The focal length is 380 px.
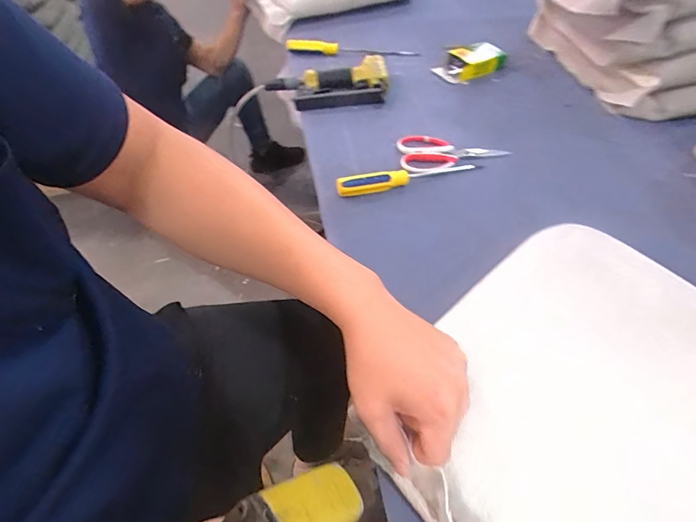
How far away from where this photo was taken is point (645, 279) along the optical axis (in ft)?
1.316

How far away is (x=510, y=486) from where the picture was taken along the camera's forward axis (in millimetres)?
310

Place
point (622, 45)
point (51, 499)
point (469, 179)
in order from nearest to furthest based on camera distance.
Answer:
point (51, 499) < point (469, 179) < point (622, 45)

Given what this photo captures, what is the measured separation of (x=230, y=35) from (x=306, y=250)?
140.7cm

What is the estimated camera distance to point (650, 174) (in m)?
0.652

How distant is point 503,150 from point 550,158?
0.093 m

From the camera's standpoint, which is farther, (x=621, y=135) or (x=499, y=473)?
(x=621, y=135)

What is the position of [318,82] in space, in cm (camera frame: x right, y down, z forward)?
(-6.0, -37.2, 78.6)

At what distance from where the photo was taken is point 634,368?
0.354m

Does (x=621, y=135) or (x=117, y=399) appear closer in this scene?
(x=117, y=399)

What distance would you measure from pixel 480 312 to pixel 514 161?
14.58 inches

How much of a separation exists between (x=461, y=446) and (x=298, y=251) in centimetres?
21.6

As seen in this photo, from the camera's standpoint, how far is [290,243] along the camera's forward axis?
1.066 feet

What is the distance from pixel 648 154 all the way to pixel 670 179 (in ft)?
0.234

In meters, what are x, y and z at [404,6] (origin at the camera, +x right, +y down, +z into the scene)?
(0.165, -0.730, 1.073)

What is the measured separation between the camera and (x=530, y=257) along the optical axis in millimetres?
440

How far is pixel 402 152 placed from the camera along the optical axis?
2.158 feet

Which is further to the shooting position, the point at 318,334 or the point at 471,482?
the point at 318,334

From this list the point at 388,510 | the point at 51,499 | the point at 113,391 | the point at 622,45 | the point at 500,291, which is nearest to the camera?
the point at 51,499

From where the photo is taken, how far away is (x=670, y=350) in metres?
0.360

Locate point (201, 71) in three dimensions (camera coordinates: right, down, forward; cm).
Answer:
(-57.0, -74.2, 150.1)

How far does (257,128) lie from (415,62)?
3.329 ft

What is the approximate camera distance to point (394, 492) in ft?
1.147
